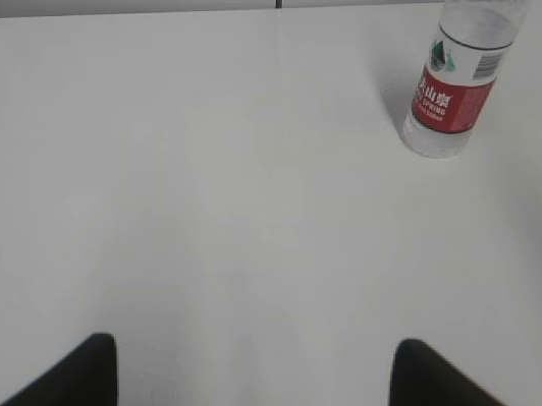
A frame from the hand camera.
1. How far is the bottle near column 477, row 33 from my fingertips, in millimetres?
349
